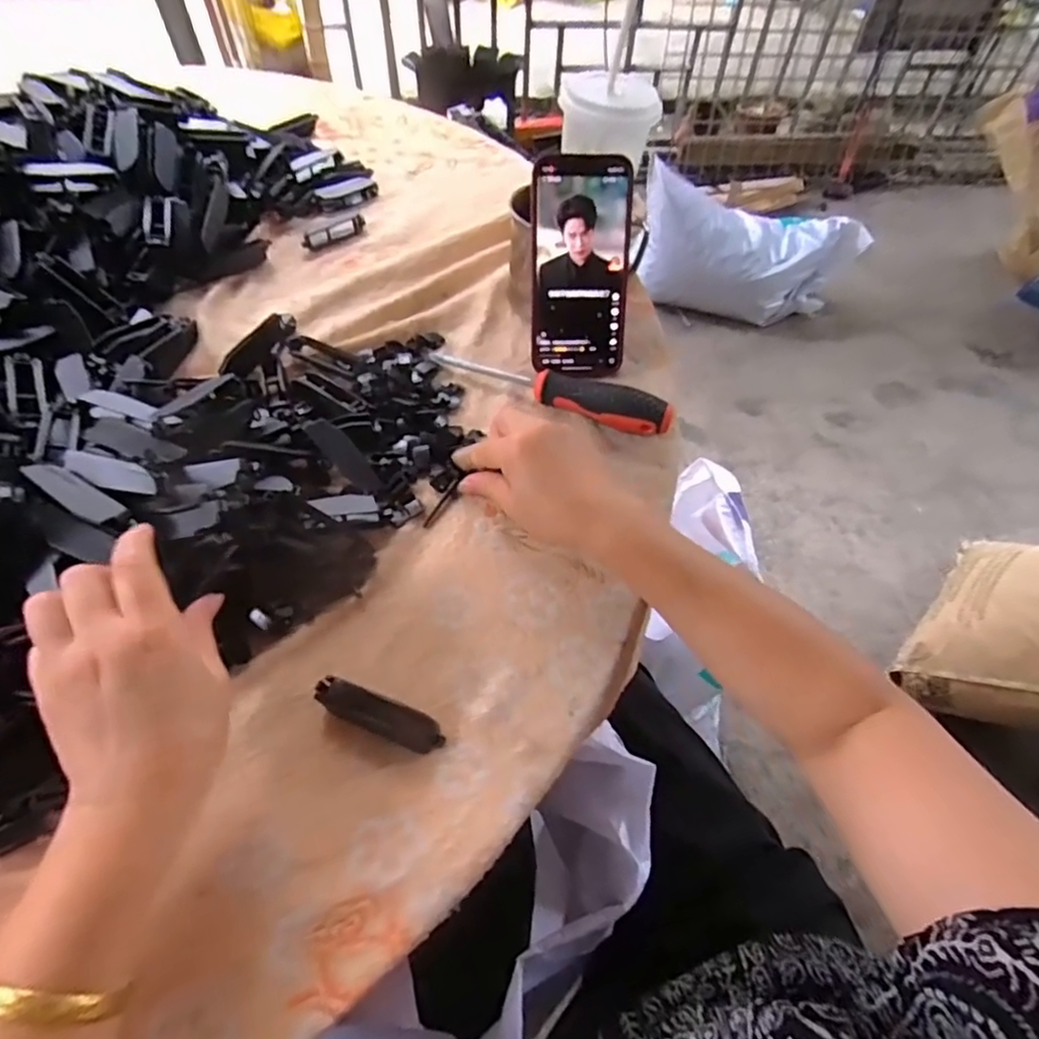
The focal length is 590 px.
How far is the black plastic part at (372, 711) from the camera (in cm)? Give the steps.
Edge pixels: (315, 686), (445, 743)
Real size across the view ~ 7.8 cm
Apparent size = sqrt((445 - 315)**2 + (743 - 686)**2) = 142 px
Distance = focal length * real size / apparent size = 590 * 7.8 / 142 = 32.4 cm
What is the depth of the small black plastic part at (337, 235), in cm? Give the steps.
Edge pixels: (302, 245), (365, 220)
Real size across the view ~ 6.7 cm
Apparent size = sqrt((365 - 302)**2 + (245 - 220)**2) = 68 px
Distance = focal length * real size / apparent size = 590 * 6.7 / 68 = 58.1 cm
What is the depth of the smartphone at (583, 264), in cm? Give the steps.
Edge pixels: (584, 155), (578, 376)
Real size across the view ~ 17.4 cm
Apparent size = sqrt((584 - 578)**2 + (376 - 155)**2) = 221 px
Distance = focal length * real size / apparent size = 590 * 17.4 / 221 = 46.5 cm
